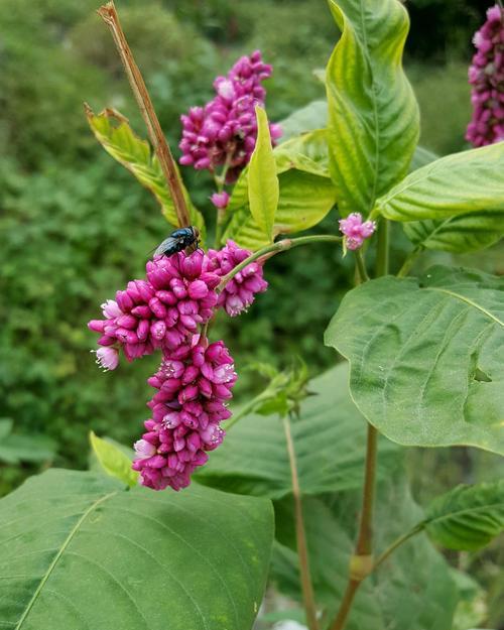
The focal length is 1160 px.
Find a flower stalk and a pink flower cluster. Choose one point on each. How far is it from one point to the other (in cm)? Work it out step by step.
Flower stalk: pixel (276, 250), depth ~ 23.8 cm
Pink flower cluster: pixel (182, 354), depth ~ 22.9 cm
Gap across the image ~ 2.8 cm
Depth gap = 23.8 - 22.9 = 0.9 cm
Distance = sqrt(gap across the image**2 + depth gap**2) = sqrt(2.8**2 + 0.9**2) = 2.9 cm
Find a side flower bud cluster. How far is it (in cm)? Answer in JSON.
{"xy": [185, 413], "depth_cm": 23.2}
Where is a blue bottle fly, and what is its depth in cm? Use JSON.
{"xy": [178, 241], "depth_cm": 24.1}
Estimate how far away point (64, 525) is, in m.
0.246
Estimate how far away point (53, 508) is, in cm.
25.7
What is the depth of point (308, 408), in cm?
36.2
